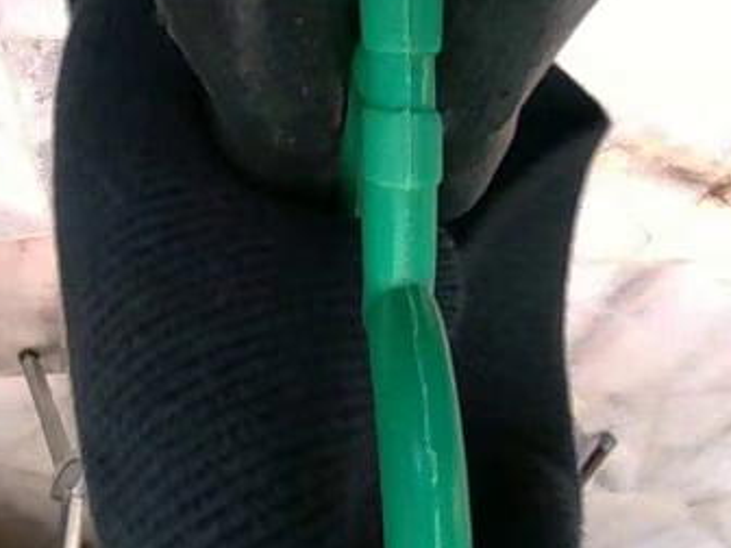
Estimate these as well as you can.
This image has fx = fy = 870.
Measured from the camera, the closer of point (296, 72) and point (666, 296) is point (296, 72).
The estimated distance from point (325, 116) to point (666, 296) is 1197 mm.
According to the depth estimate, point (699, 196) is 1056 mm from the camera.
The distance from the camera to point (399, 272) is 63 mm.
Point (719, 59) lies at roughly 918 mm from the camera.
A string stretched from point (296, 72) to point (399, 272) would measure 17 mm.
